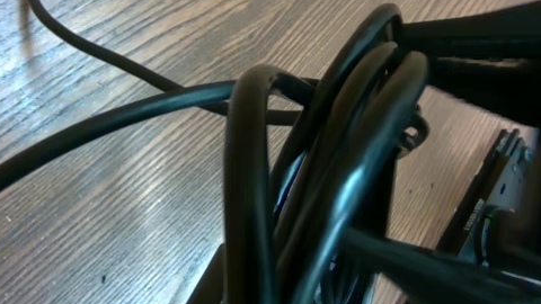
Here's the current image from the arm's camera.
Question: How far is point x=230, y=11 located from point x=246, y=131 (millimeters)? A rough figure will do. Don't use digits.
Answer: Two hundred fifteen millimetres.

Question: in the picture how much farther away point x=143, y=41 is than point x=271, y=265
I need it in millimeters. A rough figure will do. Don't use digits.
Answer: One hundred sixty-one millimetres.

Question: If you measured straight from point x=215, y=279 to point x=379, y=134 with a ruler, what would you get (millimeters)? A rough figure will do. Don't use digits.
Answer: Forty-three millimetres.

Question: Measured from the camera, is point x=160, y=161 farther than point x=379, y=134? True or false?
Answer: True.

Question: What's the camera's distance to point x=246, y=131 (millimeters)? A rough figure will do. Don't use digits.
Answer: Sixty-five millimetres.

Question: What is the depth value of point x=230, y=11 (millimeters)? A rough figure will do. Don't use digits.
Answer: Two hundred fifty-six millimetres.

Question: Where along the depth axis is point x=215, y=279, counting from the camera (millimeters)? A rough figure will do. Don't use digits.
Answer: Seventy-two millimetres.

